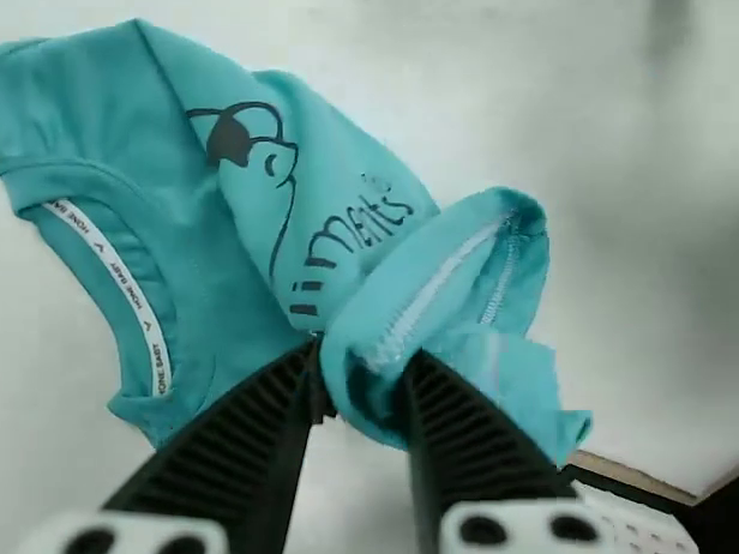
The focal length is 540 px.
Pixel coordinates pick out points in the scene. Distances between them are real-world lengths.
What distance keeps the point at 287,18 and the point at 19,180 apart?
155 mm

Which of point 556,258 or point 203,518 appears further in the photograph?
point 556,258

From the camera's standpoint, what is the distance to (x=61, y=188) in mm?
266

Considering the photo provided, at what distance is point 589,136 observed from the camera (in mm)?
244

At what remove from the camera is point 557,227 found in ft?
0.823

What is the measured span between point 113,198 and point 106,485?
16.6 centimetres

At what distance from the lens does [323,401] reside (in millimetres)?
124

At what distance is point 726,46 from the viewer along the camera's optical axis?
9.06 inches

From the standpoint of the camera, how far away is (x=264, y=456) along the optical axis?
0.308 ft

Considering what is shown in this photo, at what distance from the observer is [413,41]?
0.253m

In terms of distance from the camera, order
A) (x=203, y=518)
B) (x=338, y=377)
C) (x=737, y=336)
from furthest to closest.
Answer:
(x=737, y=336) → (x=338, y=377) → (x=203, y=518)

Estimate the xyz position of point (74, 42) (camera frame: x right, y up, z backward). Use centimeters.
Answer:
(-13.6, 10.8, -24.8)

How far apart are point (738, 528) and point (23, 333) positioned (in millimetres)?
375

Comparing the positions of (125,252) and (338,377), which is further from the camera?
(125,252)

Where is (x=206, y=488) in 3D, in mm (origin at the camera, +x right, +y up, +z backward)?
(-26, -33, -85)

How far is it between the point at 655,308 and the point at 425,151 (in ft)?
0.415

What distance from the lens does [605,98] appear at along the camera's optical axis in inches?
9.50

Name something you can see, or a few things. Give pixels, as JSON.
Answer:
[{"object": "teal shirt", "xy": [222, 228]}]
